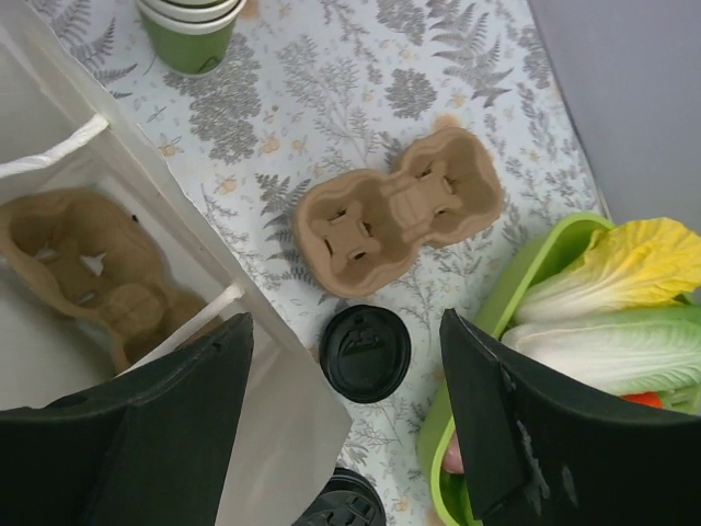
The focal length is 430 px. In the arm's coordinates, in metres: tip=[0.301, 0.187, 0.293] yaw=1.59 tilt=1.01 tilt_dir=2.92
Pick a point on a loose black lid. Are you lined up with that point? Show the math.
Loose black lid: pixel (365, 352)
Going straight down, the gripper lands at: (250, 313)
Gap right in the picture: about 0.108 m
Gap up in the picture: about -0.039 m
Picture right, in the arm's axes = (cos(yaw), sin(yaw)) = (cos(1.59), sin(1.59)) = (-0.019, 1.000)
Picture up, in the arm's axes = (-sin(yaw), cos(yaw)) = (-1.000, -0.019)
Move = gap right * picture right + gap up * picture up = 0.108 * (-0.019, 1.000) + (-0.039) * (-1.000, -0.019) = (0.037, 0.109) m
Target = tip + move = (0.301, 0.187) + (0.037, 0.109) = (0.338, 0.296) m
Length of the move = sqrt(0.037^2 + 0.109^2) = 0.115 m
Lined up (within 0.02 m)? 0.115 >= 0.02, so no
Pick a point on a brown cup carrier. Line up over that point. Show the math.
Brown cup carrier: pixel (87, 267)
Going straight down, the gripper lands at: (250, 313)
Gap right in the picture: about -0.130 m
Gap up in the picture: about 0.036 m
Picture right, in the arm's axes = (cos(yaw), sin(yaw)) = (cos(1.59), sin(1.59)) = (-0.019, 1.000)
Picture up, in the arm's axes = (-sin(yaw), cos(yaw)) = (-1.000, -0.019)
Move = gap right * picture right + gap up * picture up = -0.130 * (-0.019, 1.000) + 0.036 * (-1.000, -0.019) = (-0.034, -0.131) m
Target = tip + move = (0.301, 0.187) + (-0.034, -0.131) = (0.267, 0.056) m
Length of the move = sqrt((-0.034)^2 + (-0.131)^2) = 0.135 m
Already lined up (within 0.02 m)? 0.135 >= 0.02, so no
